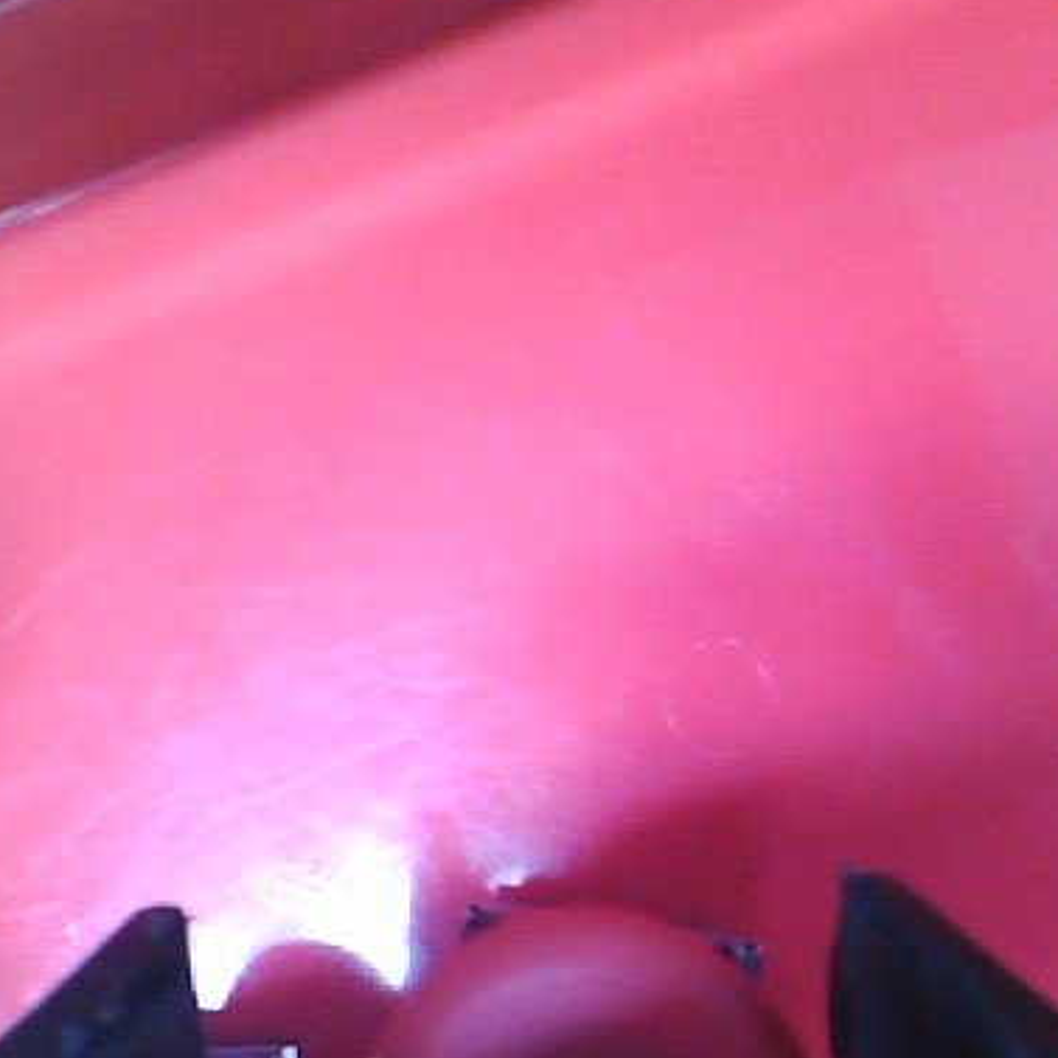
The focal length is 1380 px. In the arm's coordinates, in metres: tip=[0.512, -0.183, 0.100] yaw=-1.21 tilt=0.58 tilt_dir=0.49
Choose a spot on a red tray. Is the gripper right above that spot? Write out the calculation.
Red tray: pixel (338, 464)
Going straight down, the gripper lands at: (537, 1000)
Offset right in the image ≈ -0.033 m
Offset up in the image ≈ 0.072 m
Image right, in the arm's axes = (cos(yaw), sin(yaw)) = (cos(-1.21), sin(-1.21)) = (0.353, -0.936)
Image up, in the arm's axes = (-sin(yaw), cos(yaw)) = (0.936, 0.353)
Move = offset right * image right + offset up * image up = -0.033 * (0.353, -0.936) + 0.072 * (0.936, 0.353) = (0.056, 0.056) m
Goal = tip + move = (0.512, -0.183) + (0.056, 0.056) = (0.568, -0.127) m
Distance to move = sqrt(0.056^2 + 0.056^2) = 0.079 m
Lined up (within 0.02 m)? 0.079 >= 0.02, so no
